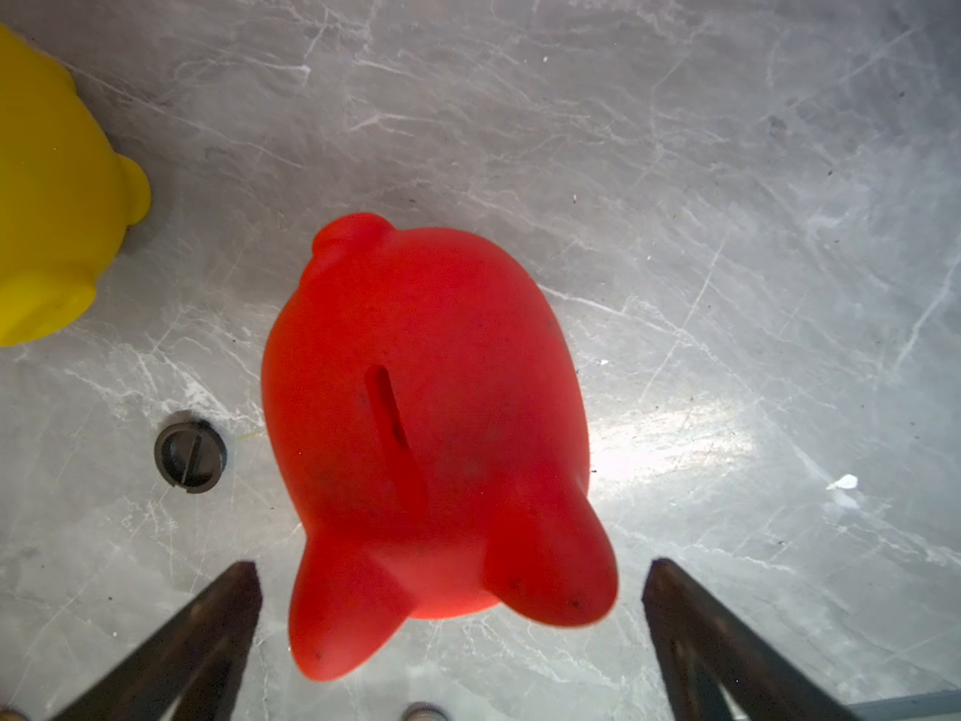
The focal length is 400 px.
The move that takes the tool tip to the red piggy bank, in its own frame, is 7 millimetres left, 32 millimetres up and 16 millimetres forward.
The horizontal offset in the image from the tool tip to the black plug disc is 131 millimetres left.
The approach depth from the fingertips to the black plug disc is about 98 millimetres.
